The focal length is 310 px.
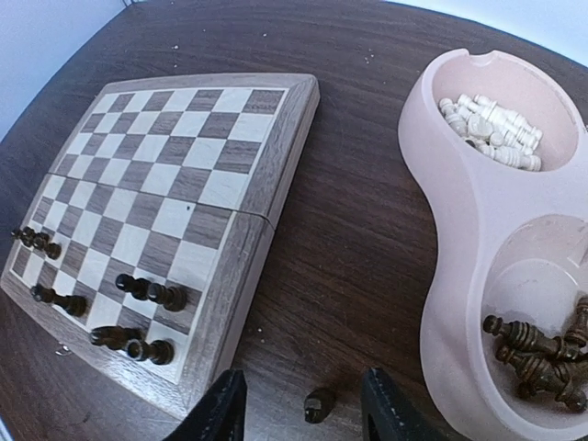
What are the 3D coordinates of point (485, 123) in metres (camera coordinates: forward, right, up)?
(0.194, 0.137, 0.069)

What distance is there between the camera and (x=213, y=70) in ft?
1.085

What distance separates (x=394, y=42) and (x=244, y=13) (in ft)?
0.761

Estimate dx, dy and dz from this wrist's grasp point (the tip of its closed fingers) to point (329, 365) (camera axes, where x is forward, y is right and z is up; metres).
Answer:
(0.088, 0.018, -0.037)

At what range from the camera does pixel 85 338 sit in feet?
0.616

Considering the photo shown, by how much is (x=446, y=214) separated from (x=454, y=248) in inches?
1.11

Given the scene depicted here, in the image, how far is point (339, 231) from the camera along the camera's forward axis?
8.57 inches

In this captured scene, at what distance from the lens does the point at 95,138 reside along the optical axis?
0.934ft

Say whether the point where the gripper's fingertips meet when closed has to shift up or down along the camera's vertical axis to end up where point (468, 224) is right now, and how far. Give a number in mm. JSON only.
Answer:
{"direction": "up", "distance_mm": 51}

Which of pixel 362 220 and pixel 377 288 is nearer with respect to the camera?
pixel 377 288

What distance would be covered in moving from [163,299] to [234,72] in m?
0.261

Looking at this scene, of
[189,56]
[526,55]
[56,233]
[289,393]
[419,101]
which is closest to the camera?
[289,393]

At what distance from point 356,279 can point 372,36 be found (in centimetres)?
27.9

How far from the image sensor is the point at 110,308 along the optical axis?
195 millimetres

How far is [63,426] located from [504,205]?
381 millimetres

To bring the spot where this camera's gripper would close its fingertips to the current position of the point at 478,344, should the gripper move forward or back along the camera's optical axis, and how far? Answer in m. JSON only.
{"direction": "forward", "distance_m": 0.033}

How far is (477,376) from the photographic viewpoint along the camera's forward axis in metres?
0.119

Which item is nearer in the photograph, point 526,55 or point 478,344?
point 478,344

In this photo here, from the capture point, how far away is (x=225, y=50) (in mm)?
347

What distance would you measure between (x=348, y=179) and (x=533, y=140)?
162 millimetres

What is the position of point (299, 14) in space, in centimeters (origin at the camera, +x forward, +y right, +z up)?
(35.9, 0.2, 27.5)

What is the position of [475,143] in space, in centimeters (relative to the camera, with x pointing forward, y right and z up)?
(19.8, 12.9, 5.4)

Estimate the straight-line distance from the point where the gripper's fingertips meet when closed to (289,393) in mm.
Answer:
101

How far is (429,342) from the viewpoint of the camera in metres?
0.164

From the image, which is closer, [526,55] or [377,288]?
[377,288]

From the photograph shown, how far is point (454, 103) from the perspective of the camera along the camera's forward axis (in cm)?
23.4

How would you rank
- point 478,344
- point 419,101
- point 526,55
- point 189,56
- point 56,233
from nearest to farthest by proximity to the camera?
1. point 478,344
2. point 419,101
3. point 56,233
4. point 526,55
5. point 189,56
